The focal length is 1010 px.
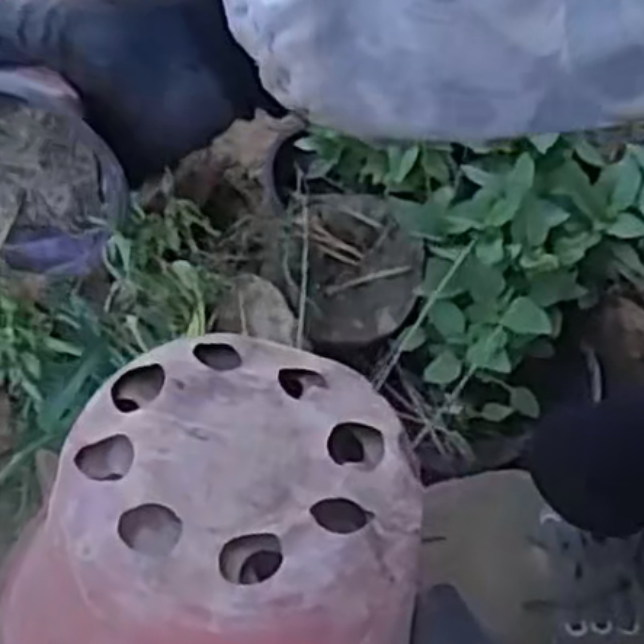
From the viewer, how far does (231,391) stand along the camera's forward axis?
211 mm

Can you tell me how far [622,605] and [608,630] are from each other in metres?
0.01

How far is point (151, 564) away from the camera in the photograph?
18.0 cm

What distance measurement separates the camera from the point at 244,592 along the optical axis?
18.0 centimetres

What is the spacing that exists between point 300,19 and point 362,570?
0.23m

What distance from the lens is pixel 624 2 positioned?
0.34 meters

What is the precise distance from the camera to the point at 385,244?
49.3 cm

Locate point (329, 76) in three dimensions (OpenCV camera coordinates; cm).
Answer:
(0.2, -9.0, 37.4)

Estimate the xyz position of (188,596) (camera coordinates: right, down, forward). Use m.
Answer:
(-0.024, 0.050, 0.179)

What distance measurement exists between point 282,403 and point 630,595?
0.25 meters

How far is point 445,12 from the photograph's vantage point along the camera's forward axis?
13.91 inches

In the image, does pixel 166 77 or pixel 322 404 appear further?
pixel 166 77

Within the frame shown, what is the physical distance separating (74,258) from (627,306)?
0.28 meters

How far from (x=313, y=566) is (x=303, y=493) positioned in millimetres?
18

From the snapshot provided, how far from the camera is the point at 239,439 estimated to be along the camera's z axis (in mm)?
203

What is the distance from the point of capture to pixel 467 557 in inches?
17.27

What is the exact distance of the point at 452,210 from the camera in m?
0.47

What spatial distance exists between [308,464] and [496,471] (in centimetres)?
29.1

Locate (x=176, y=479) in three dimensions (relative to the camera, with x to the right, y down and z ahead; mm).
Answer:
(-28, 31, 193)
